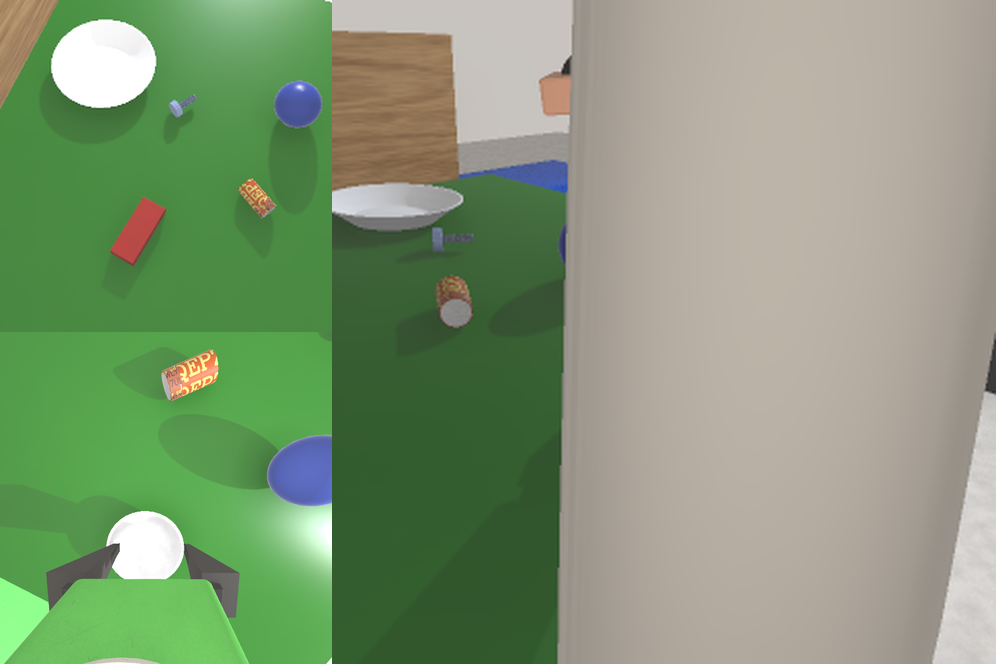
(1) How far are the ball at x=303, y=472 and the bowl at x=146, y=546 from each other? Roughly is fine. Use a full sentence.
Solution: The ball at x=303, y=472 and the bowl at x=146, y=546 sit about 17 centimetres from each other.
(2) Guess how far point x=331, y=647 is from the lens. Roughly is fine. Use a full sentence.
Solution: The estimated depth of point x=331, y=647 from the camera is 21 centimetres.
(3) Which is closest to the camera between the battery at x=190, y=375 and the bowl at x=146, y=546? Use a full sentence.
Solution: Looking at the battery at x=190, y=375 and the bowl at x=146, y=546, the camera sits closer to the battery.
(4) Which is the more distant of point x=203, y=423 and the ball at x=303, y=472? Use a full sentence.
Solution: Measured from the camera, the farther of point x=203, y=423 and the ball at x=303, y=472 is point x=203, y=423.
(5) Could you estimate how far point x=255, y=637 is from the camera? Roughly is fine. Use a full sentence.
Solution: Looking through the camera, point x=255, y=637 is about 20 centimetres away.
